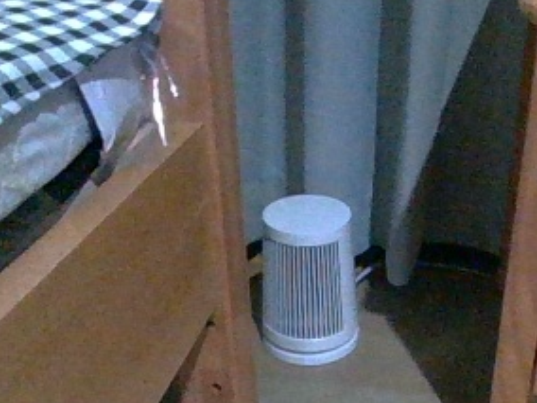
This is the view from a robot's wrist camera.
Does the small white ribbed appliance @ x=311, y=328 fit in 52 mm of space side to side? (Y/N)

N

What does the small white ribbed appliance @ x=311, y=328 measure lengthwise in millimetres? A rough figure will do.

About 216 mm

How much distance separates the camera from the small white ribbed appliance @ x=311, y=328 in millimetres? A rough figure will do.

About 976 mm

